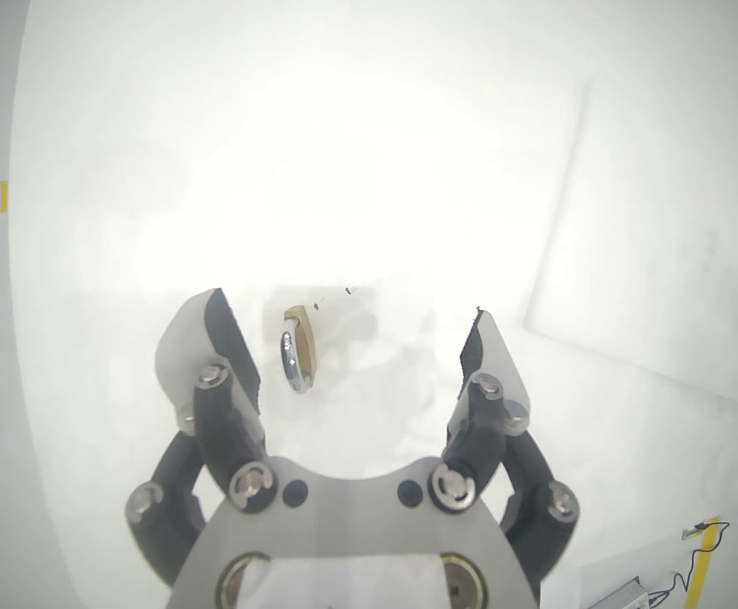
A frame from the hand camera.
[request] how far away is the point at (383, 71) from the camera in this shot
[reply] 17.8 centimetres
[request] In this picture, how far from the camera is the point at (77, 473)?
[reply] 17.4 centimetres
[request] depth from camera for the point at (424, 491)
[reply] 6.0 centimetres
[request] How far off is the point at (148, 374) from whoever took this picture?
[reply] 17.5 centimetres
[request] From where this photo was taken, how far away is the point at (391, 432)?
[reply] 19.1 centimetres
